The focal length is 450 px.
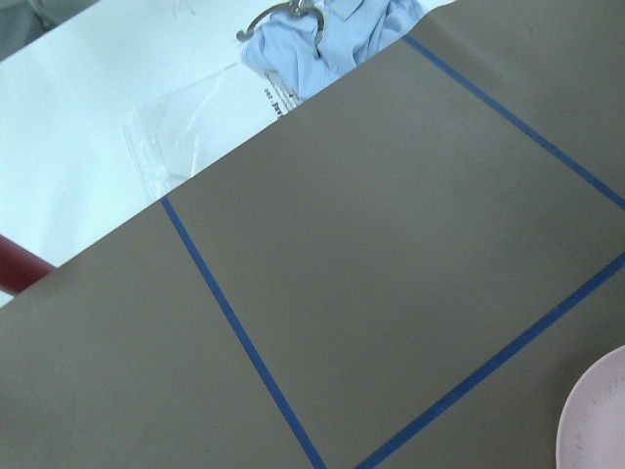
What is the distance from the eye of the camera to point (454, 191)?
19.09 inches

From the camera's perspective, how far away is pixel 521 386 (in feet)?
1.31

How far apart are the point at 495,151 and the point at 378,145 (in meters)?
0.13

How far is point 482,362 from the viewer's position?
1.351 feet

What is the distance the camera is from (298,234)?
0.49 meters

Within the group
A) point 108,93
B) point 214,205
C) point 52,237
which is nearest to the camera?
point 214,205

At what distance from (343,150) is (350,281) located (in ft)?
0.52

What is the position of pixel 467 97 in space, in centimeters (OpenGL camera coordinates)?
(18.0, 16.4, -53.1)

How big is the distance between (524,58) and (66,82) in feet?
2.13

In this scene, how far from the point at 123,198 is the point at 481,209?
0.43 metres

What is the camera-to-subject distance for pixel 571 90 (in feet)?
1.69

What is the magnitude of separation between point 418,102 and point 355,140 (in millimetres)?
89

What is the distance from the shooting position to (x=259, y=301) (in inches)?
18.35

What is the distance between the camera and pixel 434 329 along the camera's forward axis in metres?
0.43

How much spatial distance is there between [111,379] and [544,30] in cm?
63.4

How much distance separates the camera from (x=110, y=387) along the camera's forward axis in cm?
45.5

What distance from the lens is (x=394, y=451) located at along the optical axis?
0.39 metres

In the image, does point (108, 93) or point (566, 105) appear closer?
point (566, 105)

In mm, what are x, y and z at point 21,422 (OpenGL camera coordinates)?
(-293, -187, -455)

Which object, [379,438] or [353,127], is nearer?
[379,438]

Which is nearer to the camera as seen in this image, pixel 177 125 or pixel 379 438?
pixel 379 438

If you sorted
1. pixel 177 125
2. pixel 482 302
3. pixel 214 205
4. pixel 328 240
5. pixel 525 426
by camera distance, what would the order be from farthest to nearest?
pixel 177 125, pixel 214 205, pixel 328 240, pixel 482 302, pixel 525 426

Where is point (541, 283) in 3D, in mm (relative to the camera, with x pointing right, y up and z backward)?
(217, -44, -432)
